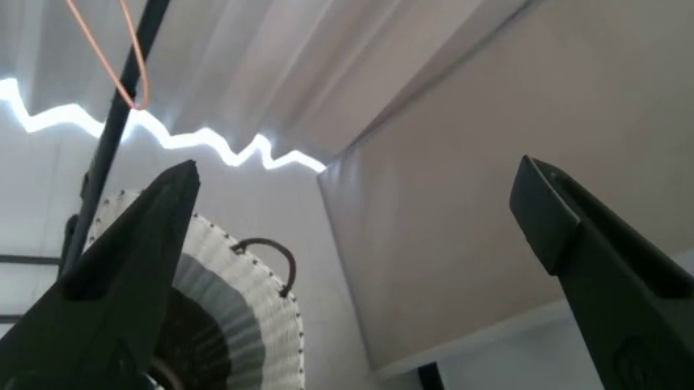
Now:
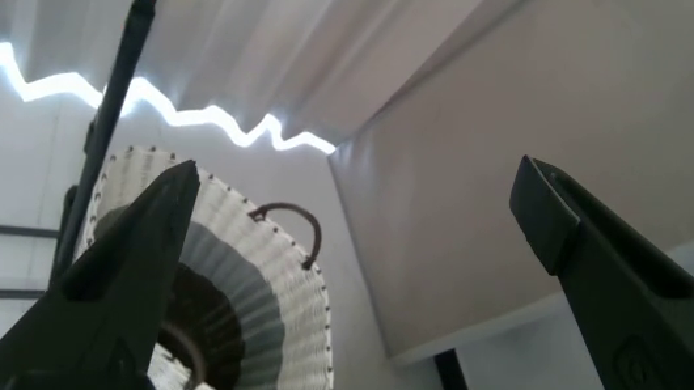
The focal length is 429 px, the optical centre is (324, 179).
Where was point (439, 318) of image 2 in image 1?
[418, 333]
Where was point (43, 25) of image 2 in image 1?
[44, 64]
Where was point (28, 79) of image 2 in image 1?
[31, 112]
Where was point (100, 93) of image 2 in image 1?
[100, 123]
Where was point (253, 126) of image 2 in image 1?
[244, 146]
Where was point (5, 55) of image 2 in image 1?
[11, 90]
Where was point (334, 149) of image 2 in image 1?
[324, 167]
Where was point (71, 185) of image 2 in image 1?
[72, 214]
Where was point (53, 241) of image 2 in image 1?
[55, 268]
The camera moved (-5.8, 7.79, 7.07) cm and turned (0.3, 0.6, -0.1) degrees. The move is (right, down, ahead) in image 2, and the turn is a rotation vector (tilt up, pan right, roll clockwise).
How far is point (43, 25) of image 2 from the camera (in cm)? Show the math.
Match in image 1: (44, 64)
Lens distortion: small
With the camera's turn undone = (44, 64) rotated by (-0.3, -0.6, 0.1) degrees = (38, 65)
Shift in y = 65 - 25 = 40 px
Pixels from centre = 65 - 179 = -114 px
Depth = (focal length * move down - pixels from centre * move ahead) / shift = (429 * 7.79 - (-114) * 7.07) / 40 = (3341.91 - (-805.98)) / 40 = 4147.89 / 40 = 103.7 cm
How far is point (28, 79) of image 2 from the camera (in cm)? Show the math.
Match in image 1: (31, 112)
Lens distortion: small
With the camera's turn undone = (31, 112) rotated by (-0.3, -0.6, 0.1) degrees = (25, 113)
Shift in y = 113 - 79 = 34 px
Pixels from centre = 113 - 179 = -66 px
Depth = (focal length * move down - pixels from centre * move ahead) / shift = (429 * 7.79 - (-66) * 7.07) / 34 = (3341.91 - (-466.62)) / 34 = 3808.53 / 34 = 112.0 cm
